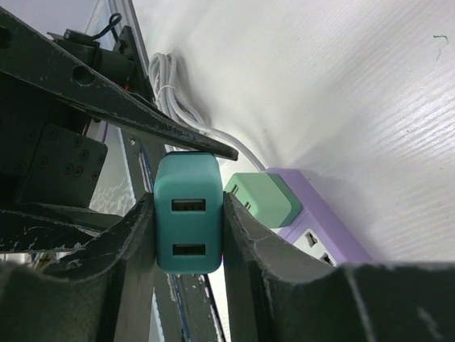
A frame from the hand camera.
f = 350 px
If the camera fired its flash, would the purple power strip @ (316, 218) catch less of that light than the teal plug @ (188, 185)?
yes
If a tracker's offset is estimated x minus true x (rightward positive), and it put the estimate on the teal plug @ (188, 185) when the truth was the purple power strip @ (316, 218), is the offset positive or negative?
negative
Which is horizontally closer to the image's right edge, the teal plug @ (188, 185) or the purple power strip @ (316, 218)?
the purple power strip
